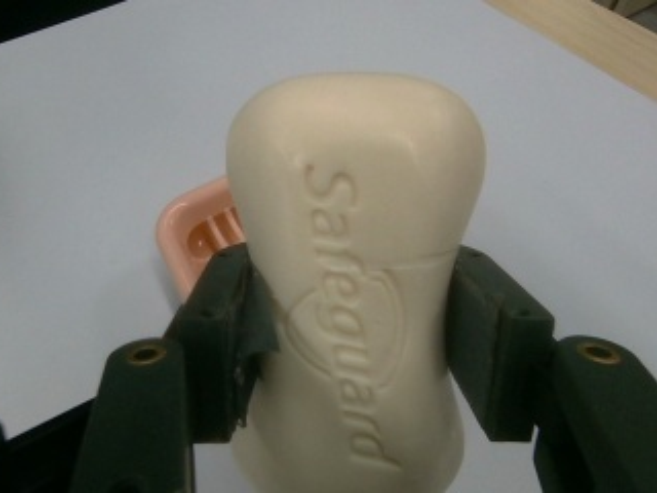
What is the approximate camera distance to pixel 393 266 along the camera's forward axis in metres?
0.080

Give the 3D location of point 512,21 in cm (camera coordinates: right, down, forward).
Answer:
(12.6, -15.6, 31.4)

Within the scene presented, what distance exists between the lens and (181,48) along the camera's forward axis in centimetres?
30.7

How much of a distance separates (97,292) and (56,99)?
0.155 meters

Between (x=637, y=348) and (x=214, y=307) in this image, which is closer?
(x=214, y=307)

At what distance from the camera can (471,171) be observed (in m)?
0.081

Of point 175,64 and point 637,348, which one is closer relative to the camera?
point 637,348

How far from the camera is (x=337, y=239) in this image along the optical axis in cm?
7.9

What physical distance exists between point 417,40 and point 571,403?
0.294 meters

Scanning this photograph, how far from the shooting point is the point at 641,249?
217 millimetres

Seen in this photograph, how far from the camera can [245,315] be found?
8.3 centimetres

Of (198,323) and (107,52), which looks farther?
(107,52)

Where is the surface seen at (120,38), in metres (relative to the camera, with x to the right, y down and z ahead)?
(-0.152, -0.151, 0.314)

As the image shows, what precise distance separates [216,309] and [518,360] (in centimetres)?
4.9

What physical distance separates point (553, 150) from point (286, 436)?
9.00 inches

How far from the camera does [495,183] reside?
23.9cm

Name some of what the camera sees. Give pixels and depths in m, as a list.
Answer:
- cream soap bar [360, 268]: 0.080 m

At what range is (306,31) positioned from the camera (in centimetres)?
31.3
